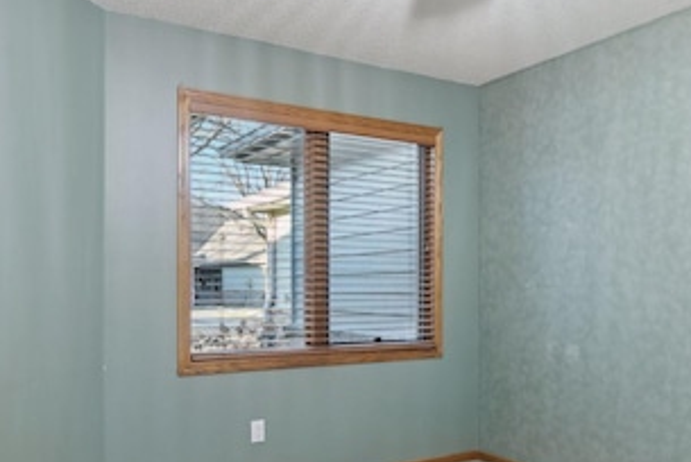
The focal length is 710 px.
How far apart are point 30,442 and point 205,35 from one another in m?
2.12

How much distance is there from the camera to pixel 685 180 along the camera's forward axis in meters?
3.20

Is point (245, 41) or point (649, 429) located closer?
point (649, 429)

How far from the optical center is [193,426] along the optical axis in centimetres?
372

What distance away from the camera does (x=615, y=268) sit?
3562 mm

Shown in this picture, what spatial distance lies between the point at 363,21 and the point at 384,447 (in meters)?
2.40

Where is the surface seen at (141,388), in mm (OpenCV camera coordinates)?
(-987, 792, 3637)

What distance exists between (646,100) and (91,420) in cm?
310

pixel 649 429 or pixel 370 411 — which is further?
pixel 370 411

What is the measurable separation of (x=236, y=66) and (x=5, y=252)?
1.54m

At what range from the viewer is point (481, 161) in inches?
183

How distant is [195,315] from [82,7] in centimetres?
154

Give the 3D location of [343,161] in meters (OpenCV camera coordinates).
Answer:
(0.01, -0.40, 4.38)

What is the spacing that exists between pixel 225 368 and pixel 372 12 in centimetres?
194

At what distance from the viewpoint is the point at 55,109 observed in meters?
3.35

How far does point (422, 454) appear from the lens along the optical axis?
14.1 ft

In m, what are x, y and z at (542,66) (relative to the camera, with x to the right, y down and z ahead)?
(1.18, -0.97, 4.18)

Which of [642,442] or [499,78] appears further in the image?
[499,78]

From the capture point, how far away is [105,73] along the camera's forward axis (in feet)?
12.1

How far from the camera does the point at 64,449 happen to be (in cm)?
327

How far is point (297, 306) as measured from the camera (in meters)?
4.20
